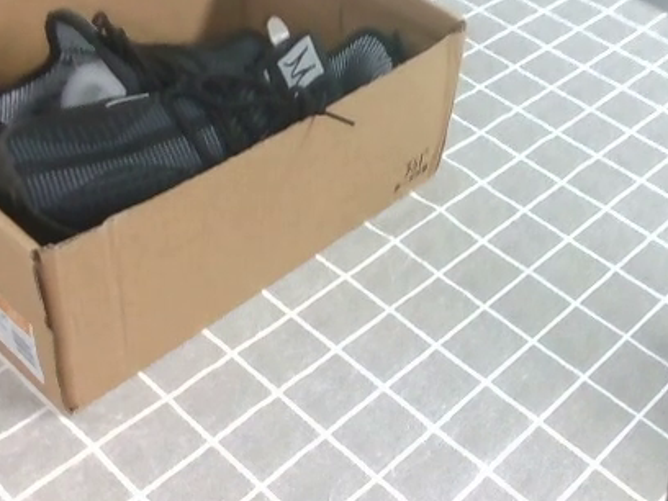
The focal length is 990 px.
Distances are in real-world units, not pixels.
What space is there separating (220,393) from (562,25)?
0.476 metres

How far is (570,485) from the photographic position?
519 mm

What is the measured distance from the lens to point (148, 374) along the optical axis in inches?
22.13

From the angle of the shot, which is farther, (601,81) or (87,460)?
(601,81)

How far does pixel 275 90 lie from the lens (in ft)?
1.956

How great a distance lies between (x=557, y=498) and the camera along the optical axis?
51.3 cm

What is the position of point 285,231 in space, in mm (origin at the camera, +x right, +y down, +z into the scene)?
(-29, -11, 585)

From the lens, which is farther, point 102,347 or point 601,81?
point 601,81

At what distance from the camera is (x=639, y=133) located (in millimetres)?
737

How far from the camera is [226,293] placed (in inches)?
22.79

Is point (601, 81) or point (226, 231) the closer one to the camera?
point (226, 231)

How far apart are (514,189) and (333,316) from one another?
176 mm

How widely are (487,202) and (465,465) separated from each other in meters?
0.213

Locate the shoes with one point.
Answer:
(143, 113)

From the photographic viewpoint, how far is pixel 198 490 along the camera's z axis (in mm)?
511

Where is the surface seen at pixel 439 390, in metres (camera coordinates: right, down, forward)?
(0.060, 0.080, 0.561)

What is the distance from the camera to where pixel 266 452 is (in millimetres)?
528

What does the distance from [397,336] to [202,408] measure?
0.123 metres

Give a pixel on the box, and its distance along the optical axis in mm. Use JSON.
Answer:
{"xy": [241, 228], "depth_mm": 549}
